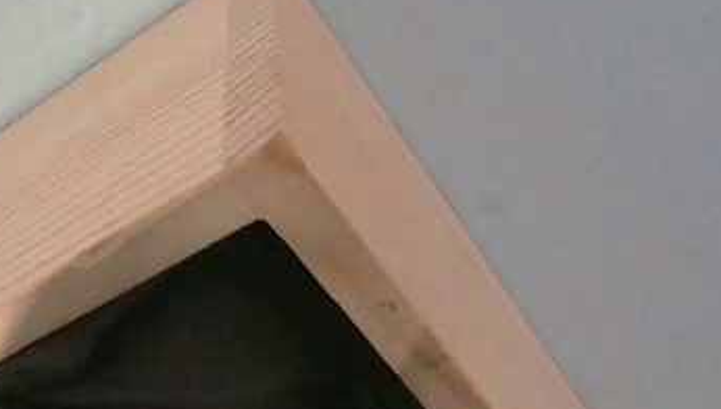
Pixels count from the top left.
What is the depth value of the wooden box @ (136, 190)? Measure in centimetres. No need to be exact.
10 cm
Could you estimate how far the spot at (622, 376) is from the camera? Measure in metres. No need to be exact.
0.19 m
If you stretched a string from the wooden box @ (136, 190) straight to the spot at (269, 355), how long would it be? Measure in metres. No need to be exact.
0.03 m
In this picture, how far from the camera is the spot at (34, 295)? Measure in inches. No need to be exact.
4 in
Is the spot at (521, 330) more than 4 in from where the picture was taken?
yes
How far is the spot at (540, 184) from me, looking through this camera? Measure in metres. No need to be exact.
0.16 m
